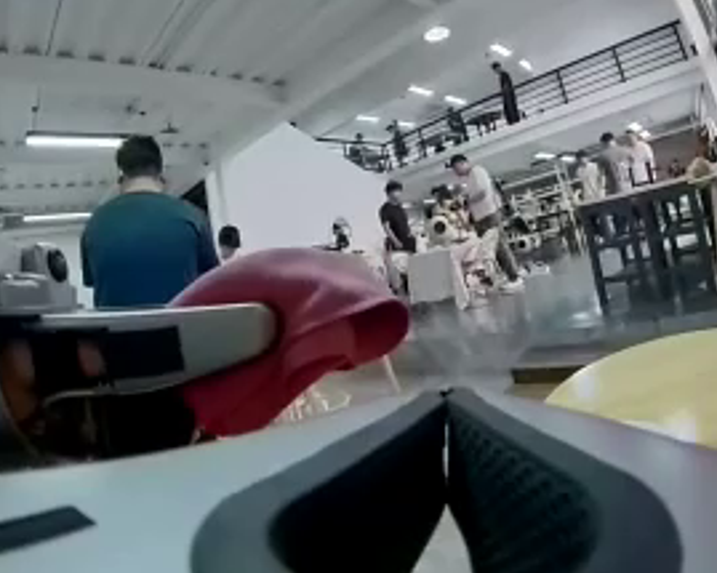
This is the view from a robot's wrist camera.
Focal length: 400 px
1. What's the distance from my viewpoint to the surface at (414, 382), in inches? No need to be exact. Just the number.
128
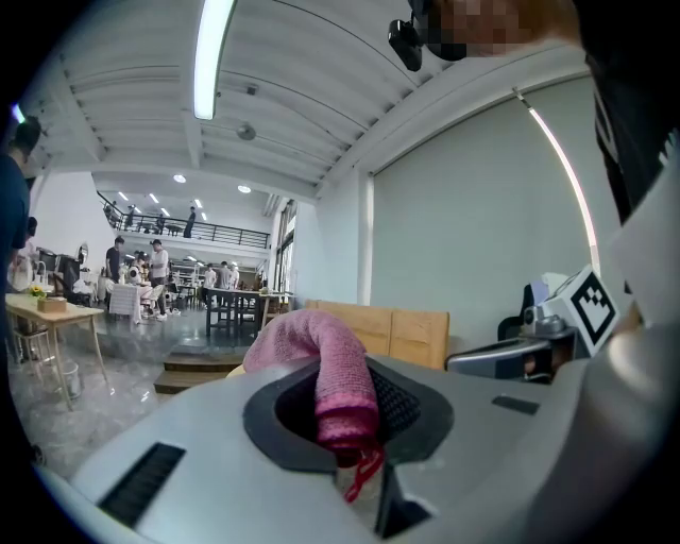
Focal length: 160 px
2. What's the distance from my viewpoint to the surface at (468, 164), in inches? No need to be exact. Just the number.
36
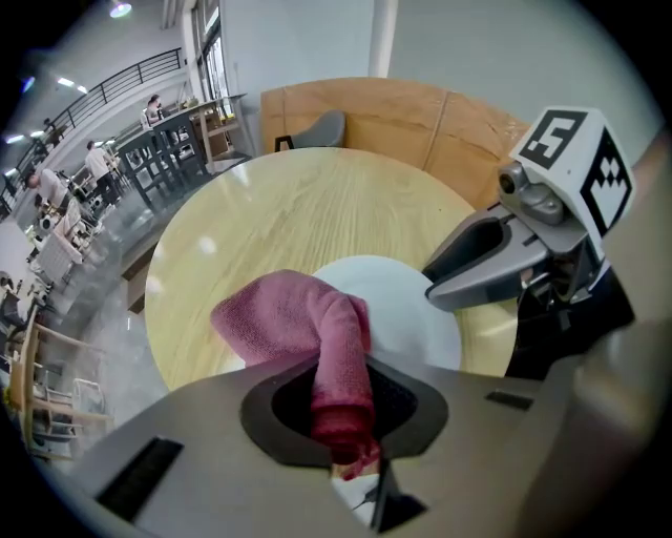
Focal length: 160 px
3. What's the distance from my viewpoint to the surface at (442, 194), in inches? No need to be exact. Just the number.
12
